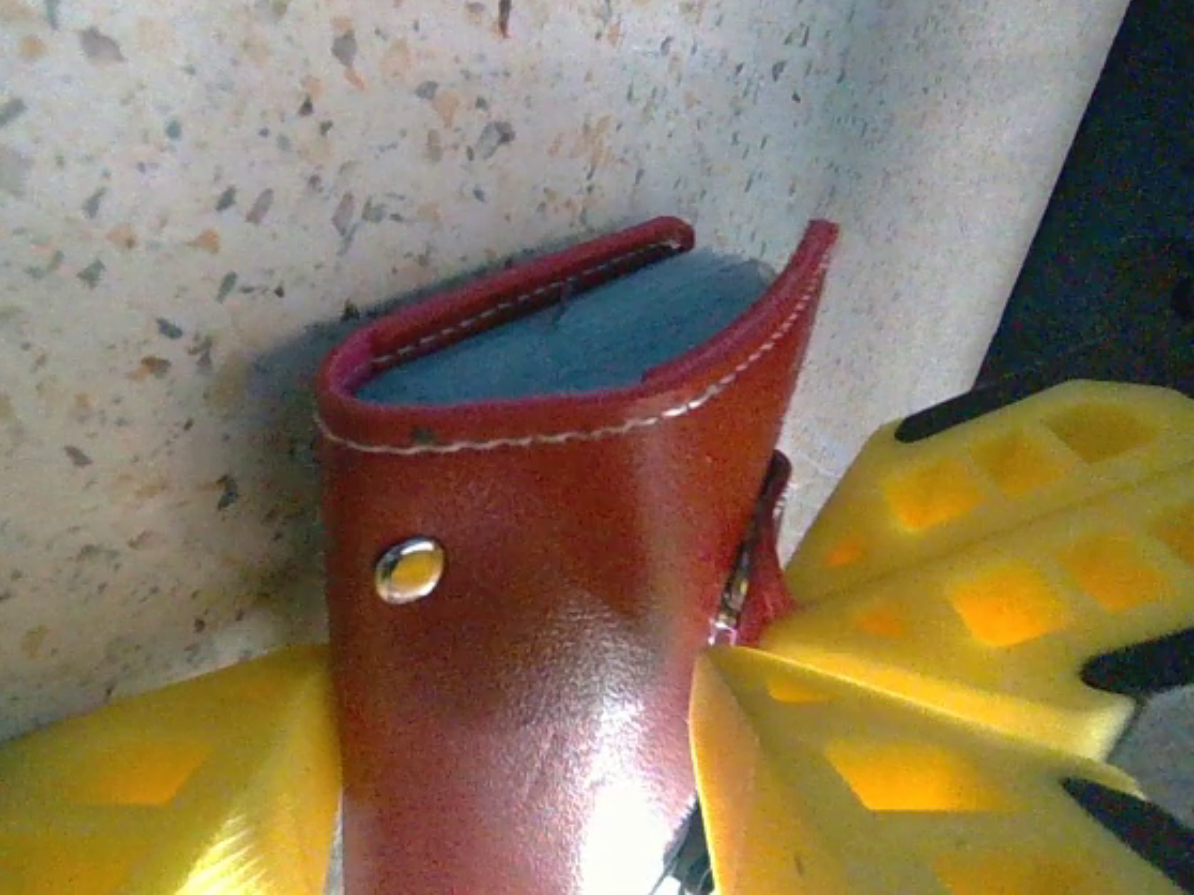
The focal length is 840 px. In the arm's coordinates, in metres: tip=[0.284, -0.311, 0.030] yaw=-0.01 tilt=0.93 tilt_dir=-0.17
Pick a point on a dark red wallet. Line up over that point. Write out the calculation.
Dark red wallet: pixel (531, 551)
Spot straight below the gripper: (520, 686)
Error right in the picture ~ 0.000 m
Error up in the picture ~ 0.023 m
Picture right, in the arm's axes = (cos(yaw), sin(yaw)) = (cos(-0.01), sin(-0.01)) = (1.000, -0.010)
Picture up, in the arm's axes = (-sin(yaw), cos(yaw)) = (0.010, 1.000)
Move = error right * picture right + error up * picture up = 0.000 * (1.000, -0.010) + 0.023 * (0.010, 1.000) = (0.000, 0.023) m
Goal = tip + move = (0.284, -0.311) + (0.000, 0.023) = (0.284, -0.288) m
Length of the move = sqrt(0.000**2 + 0.023**2) = 0.023 m
Lined up to begin with (within 0.02 m)? 0.023 >= 0.02, so no
